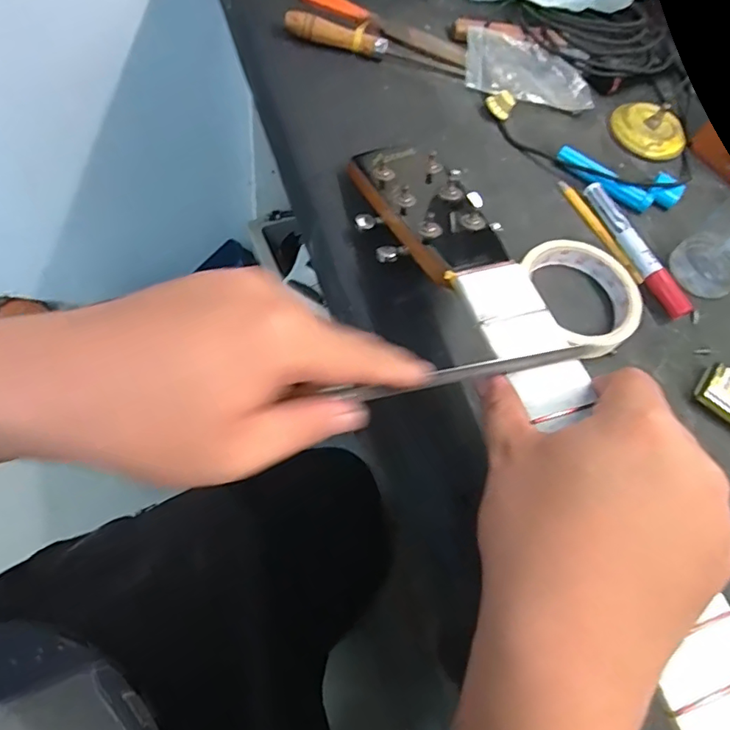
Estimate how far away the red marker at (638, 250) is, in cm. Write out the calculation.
Opposite edges: (587, 186), (684, 315)
Real span across the view ≈ 13.0 cm
Span in pixels = √((684 − 587)² + (315 − 186)²) = 161 px
Focal length ≈ 530 px
Distance = focal length × real span / span in pixels = 530 × 13.0 / 161 = 42.8 cm
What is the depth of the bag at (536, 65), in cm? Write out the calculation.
Opposite edges: (465, 58), (589, 88)
Real span across the view ≈ 12.0 cm
Span in pixels = √((589 − 465)² + (88 − 58)²) = 128 px
Distance = focal length × real span / span in pixels = 530 × 12.0 / 128 = 49.7 cm
